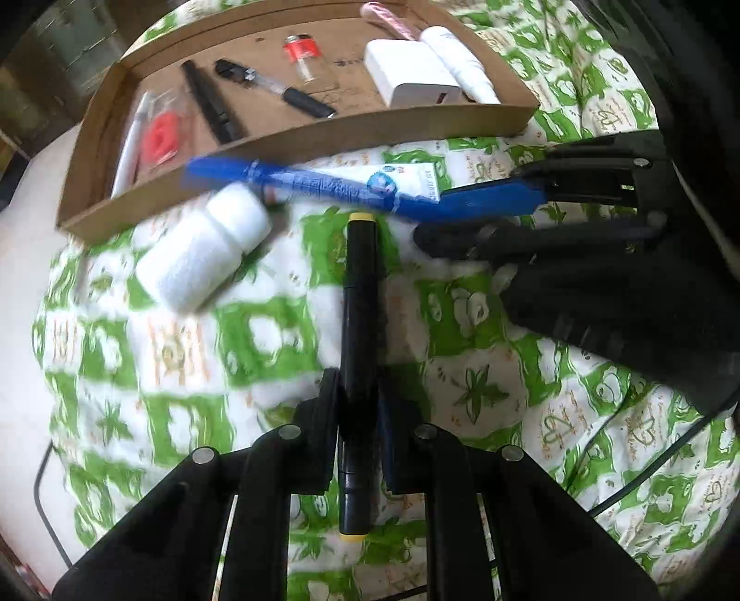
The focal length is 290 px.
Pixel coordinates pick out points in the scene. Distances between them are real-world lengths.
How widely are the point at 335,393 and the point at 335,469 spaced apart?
0.112 ft

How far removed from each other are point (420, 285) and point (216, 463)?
97 millimetres

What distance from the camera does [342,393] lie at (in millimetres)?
102

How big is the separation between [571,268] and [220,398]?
0.13 m

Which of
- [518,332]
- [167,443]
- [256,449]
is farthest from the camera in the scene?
[518,332]

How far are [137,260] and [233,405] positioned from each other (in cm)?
8.1

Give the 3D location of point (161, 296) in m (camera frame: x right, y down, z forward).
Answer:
(-0.063, -0.002, 0.077)

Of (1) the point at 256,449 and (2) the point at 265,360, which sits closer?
(1) the point at 256,449

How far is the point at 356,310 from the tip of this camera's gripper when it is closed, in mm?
42

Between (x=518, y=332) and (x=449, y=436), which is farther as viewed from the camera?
(x=518, y=332)

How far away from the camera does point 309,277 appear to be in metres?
0.11

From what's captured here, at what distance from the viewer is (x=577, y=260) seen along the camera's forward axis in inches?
2.54

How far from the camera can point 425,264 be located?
117mm

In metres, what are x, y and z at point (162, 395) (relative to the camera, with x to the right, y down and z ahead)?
(-0.080, 0.038, 0.093)

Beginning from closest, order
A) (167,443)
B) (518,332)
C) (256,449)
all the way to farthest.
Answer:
1. (256,449)
2. (167,443)
3. (518,332)

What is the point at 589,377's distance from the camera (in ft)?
0.36

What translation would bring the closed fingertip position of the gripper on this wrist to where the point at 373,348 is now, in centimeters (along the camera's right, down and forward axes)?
(0.6, -1.8, -2.7)

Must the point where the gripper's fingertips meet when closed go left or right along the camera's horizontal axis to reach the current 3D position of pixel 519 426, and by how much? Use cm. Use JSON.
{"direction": "right", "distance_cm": 7.3}

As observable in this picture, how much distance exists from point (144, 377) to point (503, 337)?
15.5cm

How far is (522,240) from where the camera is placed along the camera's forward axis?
0.270 feet

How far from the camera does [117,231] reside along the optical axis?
0.10m

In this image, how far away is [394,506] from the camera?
0.309ft

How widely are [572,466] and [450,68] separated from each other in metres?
0.22

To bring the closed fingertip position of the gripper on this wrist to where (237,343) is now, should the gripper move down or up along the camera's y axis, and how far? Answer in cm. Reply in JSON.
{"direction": "up", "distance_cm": 2.0}

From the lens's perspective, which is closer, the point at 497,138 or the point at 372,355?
the point at 372,355

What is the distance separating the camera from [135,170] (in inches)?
4.40

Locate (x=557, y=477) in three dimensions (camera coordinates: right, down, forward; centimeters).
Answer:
(10.1, 8.7, 9.6)
